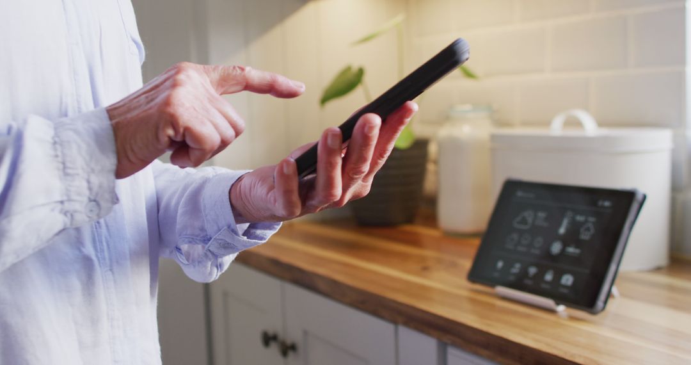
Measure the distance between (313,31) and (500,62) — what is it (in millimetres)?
426

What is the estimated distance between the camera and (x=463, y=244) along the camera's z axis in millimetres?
1217

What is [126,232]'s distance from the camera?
0.67 m

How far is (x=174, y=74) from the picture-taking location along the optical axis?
0.50m

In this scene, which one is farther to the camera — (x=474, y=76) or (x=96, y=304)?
(x=474, y=76)

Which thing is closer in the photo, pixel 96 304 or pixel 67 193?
pixel 67 193

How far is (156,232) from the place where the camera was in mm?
746

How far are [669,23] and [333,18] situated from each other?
718 millimetres

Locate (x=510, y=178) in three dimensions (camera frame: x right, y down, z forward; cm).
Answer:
(27, -1, 105)

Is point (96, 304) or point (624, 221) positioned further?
point (624, 221)

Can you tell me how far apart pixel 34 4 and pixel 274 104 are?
0.86m

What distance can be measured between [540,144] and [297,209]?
2.00 feet

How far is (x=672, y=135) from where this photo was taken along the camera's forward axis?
1.09 m

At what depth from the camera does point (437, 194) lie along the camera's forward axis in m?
1.33

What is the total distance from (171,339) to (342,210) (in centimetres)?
49

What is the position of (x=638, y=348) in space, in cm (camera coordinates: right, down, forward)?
(32, 18, 70)

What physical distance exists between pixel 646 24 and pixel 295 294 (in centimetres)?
77

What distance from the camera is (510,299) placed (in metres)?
0.89

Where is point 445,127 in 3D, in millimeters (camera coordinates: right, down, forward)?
(200, -110, 1288)

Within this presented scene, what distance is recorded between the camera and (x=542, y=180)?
106cm

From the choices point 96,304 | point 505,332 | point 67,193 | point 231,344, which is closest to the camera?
point 67,193

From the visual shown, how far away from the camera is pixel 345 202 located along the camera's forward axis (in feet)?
2.05

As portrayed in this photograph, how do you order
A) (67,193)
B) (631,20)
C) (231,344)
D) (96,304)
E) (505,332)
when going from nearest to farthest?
1. (67,193)
2. (96,304)
3. (505,332)
4. (631,20)
5. (231,344)
